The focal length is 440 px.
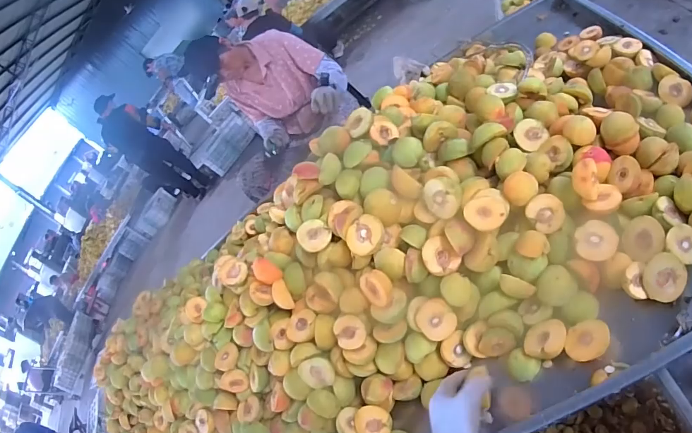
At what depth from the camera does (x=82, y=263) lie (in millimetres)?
5032

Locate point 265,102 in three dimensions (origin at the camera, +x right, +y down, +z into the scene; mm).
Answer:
(-362, -490, 1826)

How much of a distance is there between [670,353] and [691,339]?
0.035 m

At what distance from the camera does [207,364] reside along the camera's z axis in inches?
37.25

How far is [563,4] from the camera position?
1.140 m

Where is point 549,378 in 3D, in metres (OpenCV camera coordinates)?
(0.304, 0.245, 0.577)

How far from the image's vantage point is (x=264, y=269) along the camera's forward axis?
33.07 inches

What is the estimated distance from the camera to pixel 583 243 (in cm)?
58.3

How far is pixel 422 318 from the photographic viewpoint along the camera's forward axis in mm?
684

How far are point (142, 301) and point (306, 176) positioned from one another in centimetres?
92.7

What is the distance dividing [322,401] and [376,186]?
398 millimetres

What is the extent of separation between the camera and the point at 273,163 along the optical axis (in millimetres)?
1880

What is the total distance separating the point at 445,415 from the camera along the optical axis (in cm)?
52.5

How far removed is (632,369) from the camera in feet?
1.430

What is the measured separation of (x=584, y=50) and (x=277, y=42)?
1134 mm

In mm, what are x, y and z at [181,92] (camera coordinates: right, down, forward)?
(-2317, -1722, 5531)
